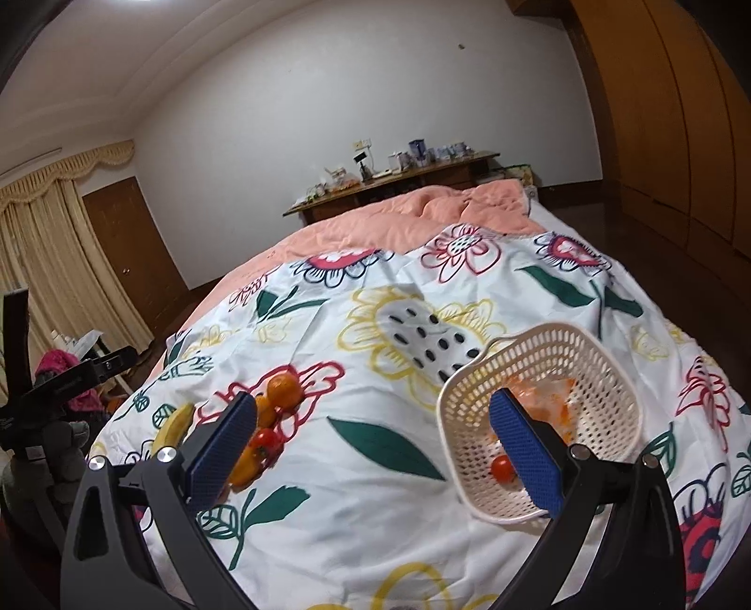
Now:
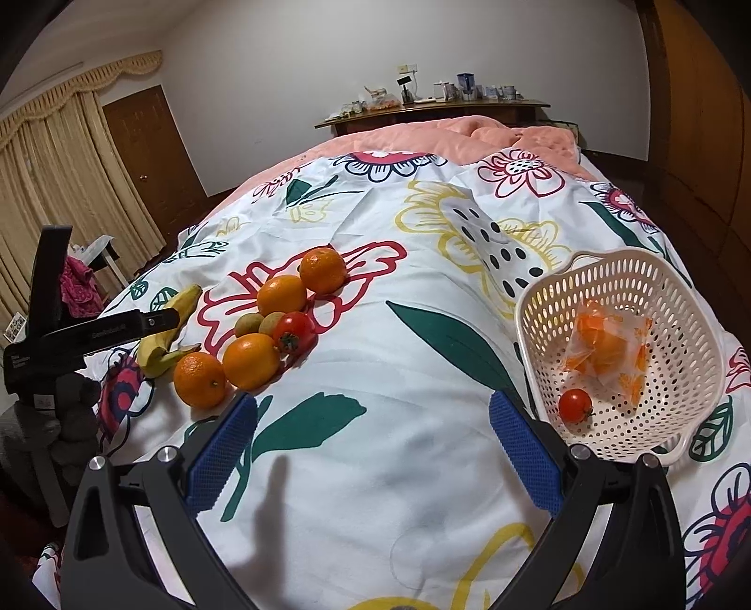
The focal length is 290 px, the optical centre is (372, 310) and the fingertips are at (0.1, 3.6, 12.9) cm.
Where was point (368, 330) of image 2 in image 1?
[313, 440]
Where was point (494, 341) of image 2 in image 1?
[414, 434]
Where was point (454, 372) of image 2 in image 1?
[371, 466]
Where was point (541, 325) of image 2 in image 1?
[469, 406]
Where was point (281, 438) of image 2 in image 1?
[261, 515]
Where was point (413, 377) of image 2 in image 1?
[341, 472]
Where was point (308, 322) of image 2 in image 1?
[275, 434]
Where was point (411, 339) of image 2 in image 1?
[341, 446]
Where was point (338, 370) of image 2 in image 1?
[294, 469]
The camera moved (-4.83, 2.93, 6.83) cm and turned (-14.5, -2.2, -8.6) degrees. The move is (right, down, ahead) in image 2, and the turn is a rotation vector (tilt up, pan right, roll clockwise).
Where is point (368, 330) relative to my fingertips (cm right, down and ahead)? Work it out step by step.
Same point in image 1: (313, 440)
Lens distortion: too large to triangulate
Depth ≈ 17.3 cm
Right of the camera = (x − centre x) × depth / focal length = (368 − 372) × 17.3 / 290 = -0.2 cm
Down from the camera = (y − centre y) × depth / focal length = (330 − 310) × 17.3 / 290 = 1.2 cm
Offset = (right, down, depth) − fingertips = (-0.2, 1.2, 17.3) − (0.1, 3.6, 12.9) = (-0.3, -2.4, 4.4) cm
Would the fingertips close on that exact spot? no
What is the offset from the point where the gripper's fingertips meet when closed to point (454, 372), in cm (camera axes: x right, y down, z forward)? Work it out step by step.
Same point in image 1: (371, 466)
Lens distortion: too large to triangulate
Depth ≈ 14.2 cm
Right of the camera ≈ 4.2 cm
Down from the camera ≈ 3.2 cm
Offset = (right, down, depth) − fingertips = (4.2, 3.2, 14.2) − (0.1, 3.6, 12.9) = (4.1, -0.4, 1.3) cm
Would the fingertips close on that exact spot? maybe
